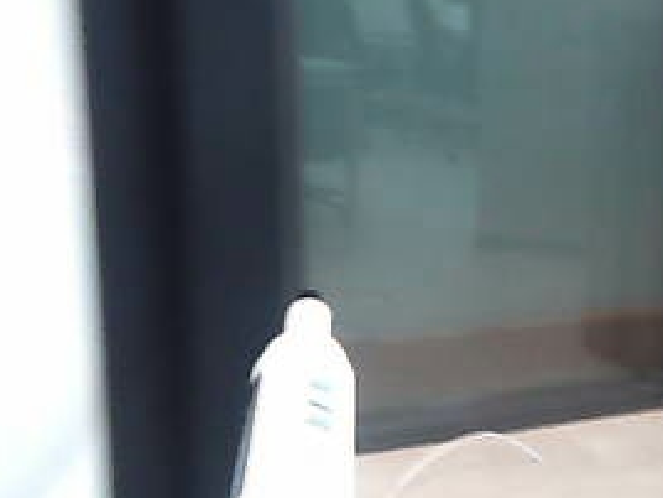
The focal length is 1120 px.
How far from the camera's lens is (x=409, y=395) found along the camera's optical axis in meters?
2.662

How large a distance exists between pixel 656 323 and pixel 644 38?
2.360 feet

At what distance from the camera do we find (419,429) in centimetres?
267.7

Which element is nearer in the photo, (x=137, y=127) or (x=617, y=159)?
(x=137, y=127)

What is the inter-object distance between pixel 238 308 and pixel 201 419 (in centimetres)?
2.4

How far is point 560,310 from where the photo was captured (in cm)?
273.6

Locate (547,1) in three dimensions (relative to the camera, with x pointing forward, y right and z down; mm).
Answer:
(2496, 477, -543)

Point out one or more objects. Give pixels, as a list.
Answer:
- glass wall (515, 135)

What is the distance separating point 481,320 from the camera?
2.678m

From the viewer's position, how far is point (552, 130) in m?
2.586

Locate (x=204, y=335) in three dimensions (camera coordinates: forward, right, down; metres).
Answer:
(0.215, -0.024, 0.017)

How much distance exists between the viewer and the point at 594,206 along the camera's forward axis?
2673mm

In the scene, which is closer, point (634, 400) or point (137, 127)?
point (137, 127)

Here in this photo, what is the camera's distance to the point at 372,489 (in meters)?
2.502

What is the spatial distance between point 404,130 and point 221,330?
2287 millimetres

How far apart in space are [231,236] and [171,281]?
0.015 meters

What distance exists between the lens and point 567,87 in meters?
2.566
